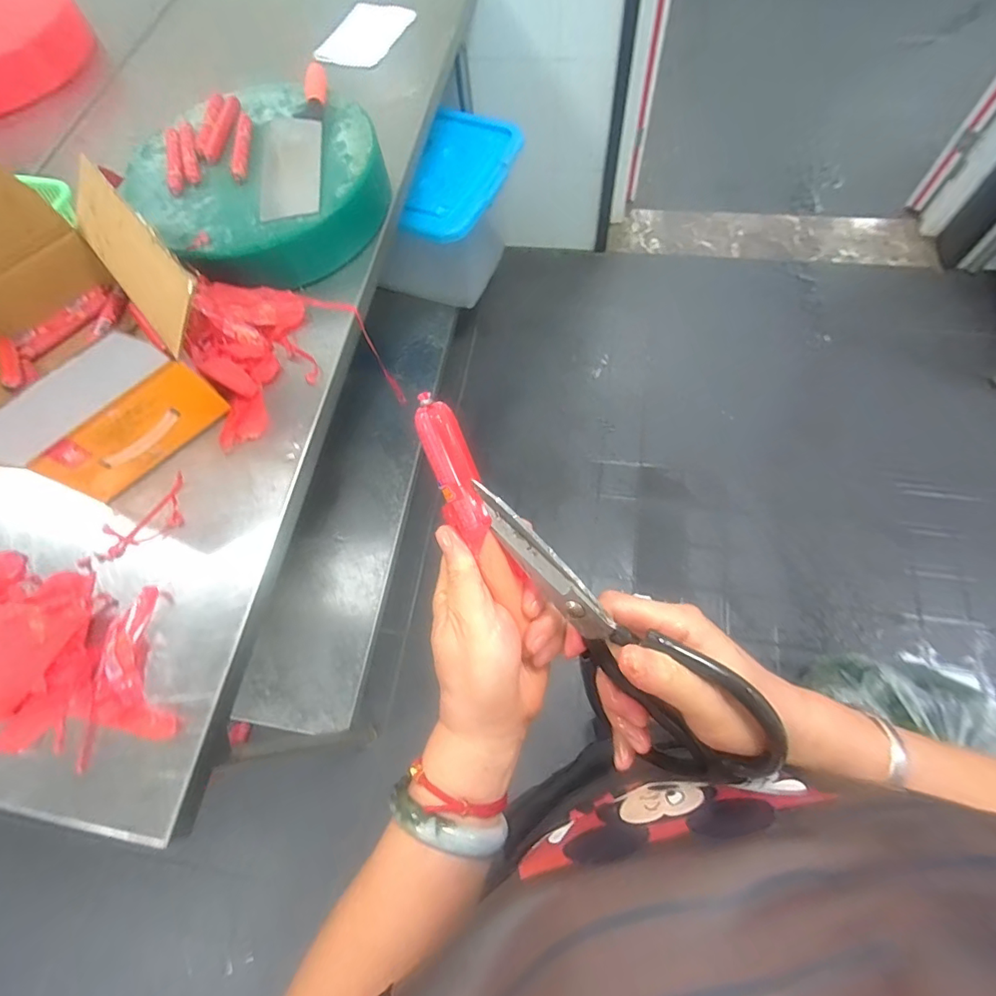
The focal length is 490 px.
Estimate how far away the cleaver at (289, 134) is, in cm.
77.1
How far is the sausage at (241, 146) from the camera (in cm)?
78.2
